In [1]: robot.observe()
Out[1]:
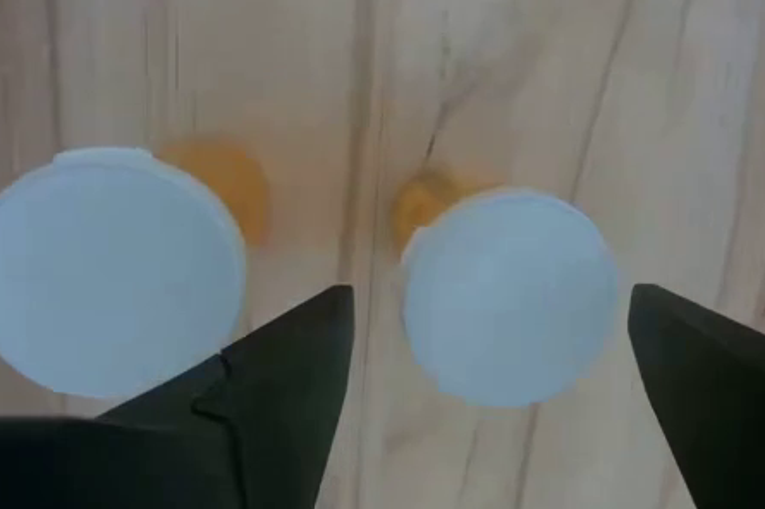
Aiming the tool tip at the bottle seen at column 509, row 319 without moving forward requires 0.003 m to the right and 0.003 m down.
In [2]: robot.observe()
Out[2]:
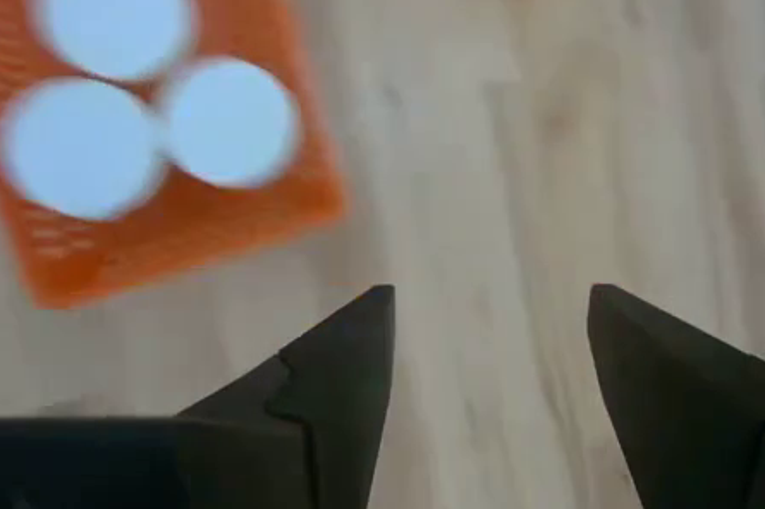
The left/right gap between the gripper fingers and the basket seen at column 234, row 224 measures 0.089 m to the left.
